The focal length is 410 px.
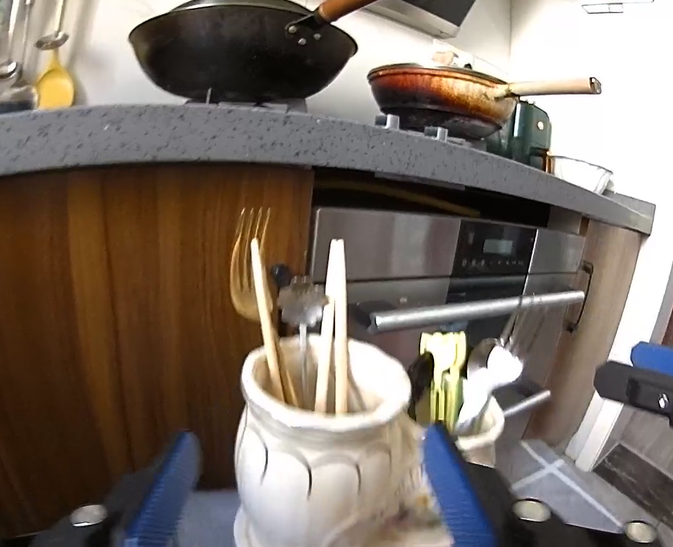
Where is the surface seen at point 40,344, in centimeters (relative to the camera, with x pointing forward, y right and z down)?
(27.3, -24.9, 5.2)

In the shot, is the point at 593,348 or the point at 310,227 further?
the point at 593,348

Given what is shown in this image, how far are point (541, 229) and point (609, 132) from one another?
70.9 centimetres

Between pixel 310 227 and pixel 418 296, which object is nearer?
pixel 310 227

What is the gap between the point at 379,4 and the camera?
88.0cm

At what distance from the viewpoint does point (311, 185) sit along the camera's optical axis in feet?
1.22

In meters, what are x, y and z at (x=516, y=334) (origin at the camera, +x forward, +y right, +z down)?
(0.640, 0.308, 0.095)

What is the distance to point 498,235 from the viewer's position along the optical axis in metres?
0.54

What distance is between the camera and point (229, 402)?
1.277 feet

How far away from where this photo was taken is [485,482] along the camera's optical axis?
8.2cm

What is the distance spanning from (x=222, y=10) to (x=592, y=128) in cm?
110.2

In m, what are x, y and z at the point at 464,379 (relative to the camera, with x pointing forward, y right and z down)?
(0.271, 0.091, 0.073)

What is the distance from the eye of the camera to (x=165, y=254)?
317mm

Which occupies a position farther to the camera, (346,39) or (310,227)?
(346,39)

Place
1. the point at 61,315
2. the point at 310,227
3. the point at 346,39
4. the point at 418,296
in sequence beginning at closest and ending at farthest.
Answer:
the point at 61,315
the point at 310,227
the point at 418,296
the point at 346,39

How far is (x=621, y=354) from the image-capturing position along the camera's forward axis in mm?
974

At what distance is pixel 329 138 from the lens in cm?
33.4

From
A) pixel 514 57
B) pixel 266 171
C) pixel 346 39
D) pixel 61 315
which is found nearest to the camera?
pixel 61 315

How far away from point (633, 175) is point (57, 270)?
1.29m

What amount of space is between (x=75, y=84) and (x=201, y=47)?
41.5cm

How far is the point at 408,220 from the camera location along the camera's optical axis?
17.44 inches

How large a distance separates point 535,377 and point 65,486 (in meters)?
0.81

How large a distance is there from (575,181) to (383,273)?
801mm
